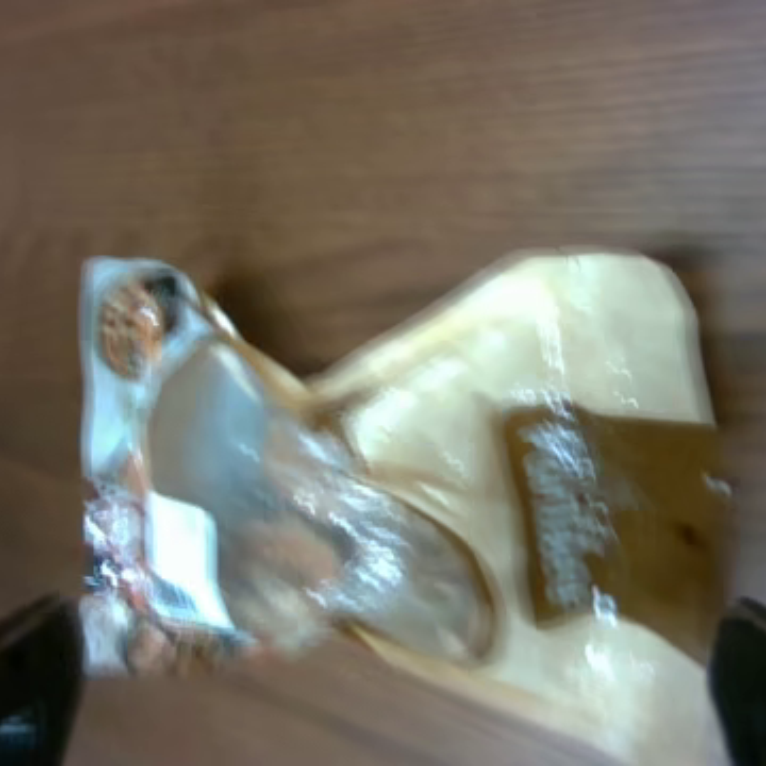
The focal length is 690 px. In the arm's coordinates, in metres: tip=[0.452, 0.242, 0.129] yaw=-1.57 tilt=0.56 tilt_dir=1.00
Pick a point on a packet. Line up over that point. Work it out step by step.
Packet: pixel (496, 447)
Spot straight below the gripper: (581, 459)
Offset right in the image ≈ -0.023 m
Offset up in the image ≈ 0.002 m
Image right, in the arm's axes = (cos(yaw), sin(yaw)) = (cos(-1.57), sin(-1.57)) = (0.001, -1.000)
Image up, in the arm's axes = (-sin(yaw), cos(yaw)) = (1.000, 0.001)
Move = offset right * image right + offset up * image up = -0.023 * (0.001, -1.000) + 0.002 * (1.000, 0.001) = (0.002, 0.023) m
New position = tip + move = (0.452, 0.242) + (0.002, 0.023) = (0.454, 0.265) m
Length of the move = sqrt(0.002^2 + 0.023^2) = 0.023 m
Already lined up (within 0.02 m)? 0.023 >= 0.02, so no
